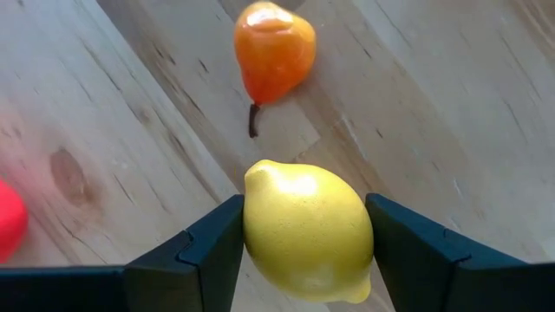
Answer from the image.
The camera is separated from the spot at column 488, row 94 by 113 millimeters.
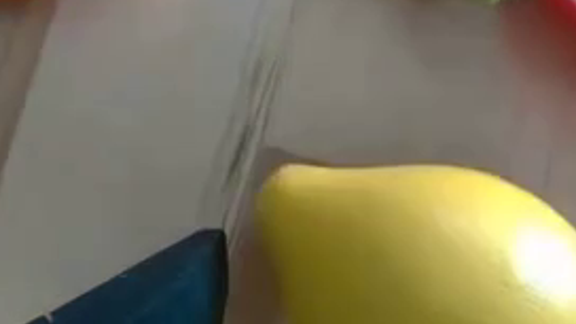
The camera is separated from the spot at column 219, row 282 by 102 millimeters.
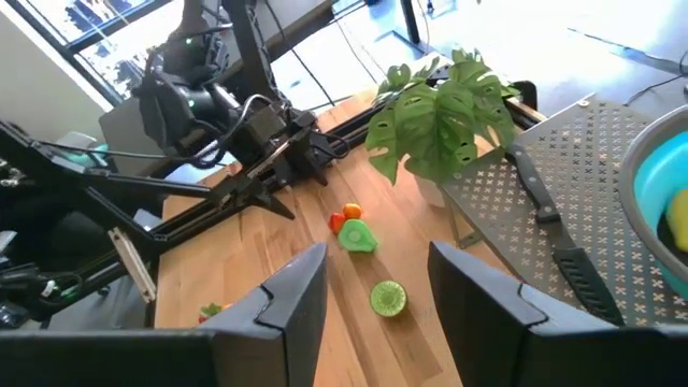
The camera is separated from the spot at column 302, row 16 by 959 millimeters.
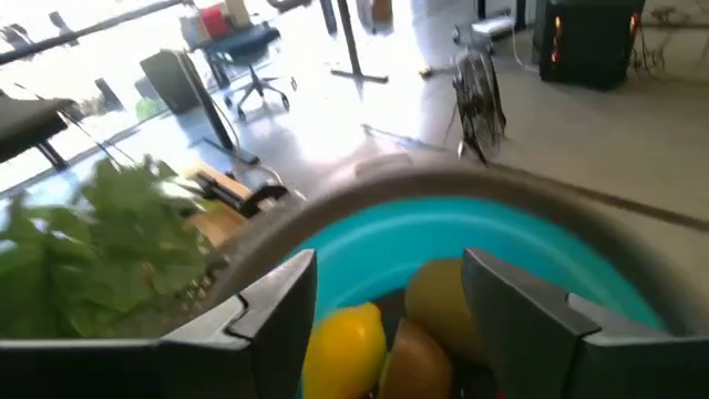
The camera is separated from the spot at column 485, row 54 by 1649 millimeters.
